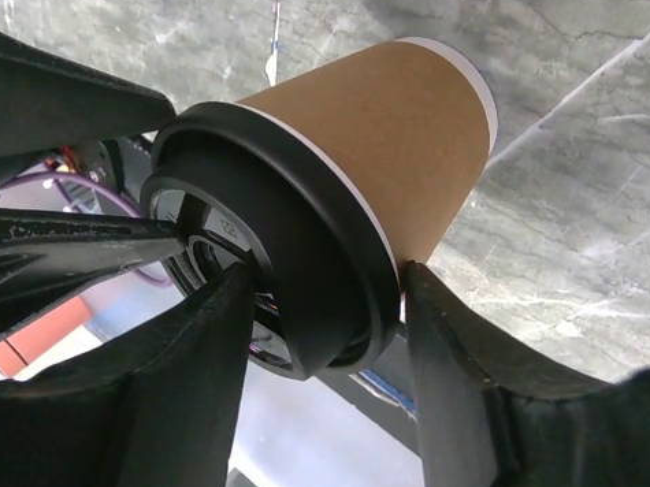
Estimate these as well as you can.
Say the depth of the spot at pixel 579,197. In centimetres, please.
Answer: The spot at pixel 579,197 sits about 19.0 cm away.
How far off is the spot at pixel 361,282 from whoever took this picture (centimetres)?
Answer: The camera is 13.1 cm from the spot at pixel 361,282.
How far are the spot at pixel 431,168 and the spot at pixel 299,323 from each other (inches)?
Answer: Around 2.3 in, point to point.
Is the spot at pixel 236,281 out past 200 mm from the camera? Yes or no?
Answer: No.
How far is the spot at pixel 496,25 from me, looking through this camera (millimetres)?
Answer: That's 171 mm.
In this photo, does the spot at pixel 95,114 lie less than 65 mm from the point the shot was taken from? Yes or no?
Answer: No.
